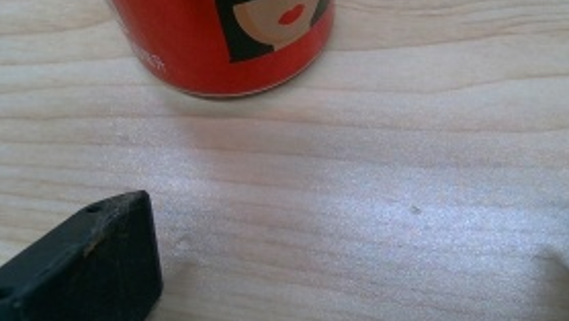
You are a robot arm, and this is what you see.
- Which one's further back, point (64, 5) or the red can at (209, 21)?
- point (64, 5)
